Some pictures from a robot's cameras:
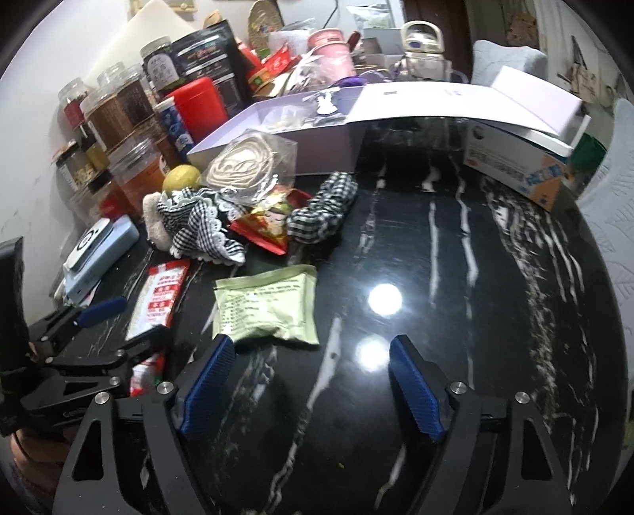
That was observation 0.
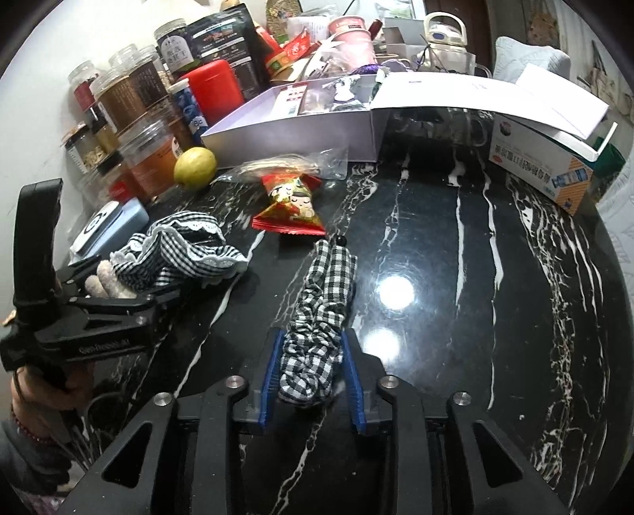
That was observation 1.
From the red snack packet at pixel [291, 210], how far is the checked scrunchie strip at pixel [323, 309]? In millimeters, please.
The actual distance between the red snack packet at pixel [291, 210] and the checked scrunchie strip at pixel [323, 309] is close to 82 millimetres.
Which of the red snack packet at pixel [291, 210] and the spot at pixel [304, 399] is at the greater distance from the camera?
Given the red snack packet at pixel [291, 210] and the spot at pixel [304, 399], the farther one from the lens is the red snack packet at pixel [291, 210].
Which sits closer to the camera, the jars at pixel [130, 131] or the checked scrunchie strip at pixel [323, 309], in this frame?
Between the jars at pixel [130, 131] and the checked scrunchie strip at pixel [323, 309], the lens is nearest to the checked scrunchie strip.
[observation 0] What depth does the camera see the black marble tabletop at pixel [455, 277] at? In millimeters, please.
The black marble tabletop at pixel [455, 277] appears at a camera distance of 147 millimetres.
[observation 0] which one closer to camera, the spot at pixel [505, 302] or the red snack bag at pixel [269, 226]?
In the comparison between the spot at pixel [505, 302] and the red snack bag at pixel [269, 226], the closer to the camera is the spot at pixel [505, 302].
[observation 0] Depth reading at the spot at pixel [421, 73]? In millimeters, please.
The camera depth at the spot at pixel [421, 73] is 292 millimetres.
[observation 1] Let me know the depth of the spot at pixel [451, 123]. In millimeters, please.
The range from the camera to the spot at pixel [451, 123] is 265 millimetres.
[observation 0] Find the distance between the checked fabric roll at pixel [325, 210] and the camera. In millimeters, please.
The checked fabric roll at pixel [325, 210] is at a depth of 180 millimetres.
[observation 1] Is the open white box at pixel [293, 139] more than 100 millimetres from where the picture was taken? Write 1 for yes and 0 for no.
1
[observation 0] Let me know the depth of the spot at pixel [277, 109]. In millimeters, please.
In camera coordinates, the spot at pixel [277, 109] has a depth of 368 millimetres.
